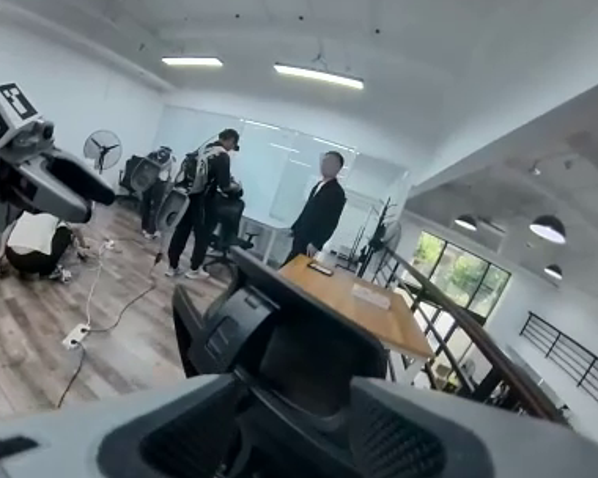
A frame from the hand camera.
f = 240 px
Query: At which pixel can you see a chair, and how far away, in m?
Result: (280, 334), 0.3m
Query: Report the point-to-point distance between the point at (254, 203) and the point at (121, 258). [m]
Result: 2.4m.
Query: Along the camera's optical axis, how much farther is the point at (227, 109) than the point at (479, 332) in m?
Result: 3.3m.
